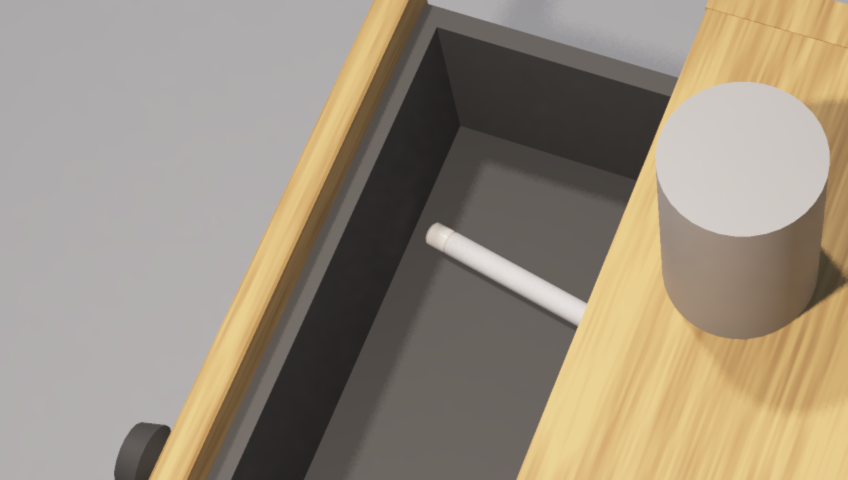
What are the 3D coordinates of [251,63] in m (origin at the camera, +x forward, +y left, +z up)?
(1.164, 0.094, 0.097)

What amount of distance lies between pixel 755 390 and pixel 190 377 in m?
0.484

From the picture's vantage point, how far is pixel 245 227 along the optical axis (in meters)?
1.123

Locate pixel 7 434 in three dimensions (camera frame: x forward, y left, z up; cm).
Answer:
(109.2, 21.4, -10.0)

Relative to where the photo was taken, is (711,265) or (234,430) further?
(234,430)

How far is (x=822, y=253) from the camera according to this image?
2.229ft

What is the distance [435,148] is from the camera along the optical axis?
821 mm

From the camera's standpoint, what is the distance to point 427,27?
774mm

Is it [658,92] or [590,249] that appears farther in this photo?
[590,249]

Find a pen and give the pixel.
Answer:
(506, 273)

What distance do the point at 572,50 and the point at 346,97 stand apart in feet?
0.276

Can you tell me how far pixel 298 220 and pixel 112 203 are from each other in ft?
1.411

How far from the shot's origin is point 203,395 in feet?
2.314

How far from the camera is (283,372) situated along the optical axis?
0.729 meters

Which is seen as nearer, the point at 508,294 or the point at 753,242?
the point at 753,242

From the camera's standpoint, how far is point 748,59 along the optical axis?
711 mm

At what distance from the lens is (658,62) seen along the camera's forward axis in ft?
3.717

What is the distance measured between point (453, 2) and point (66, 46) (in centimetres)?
21.7
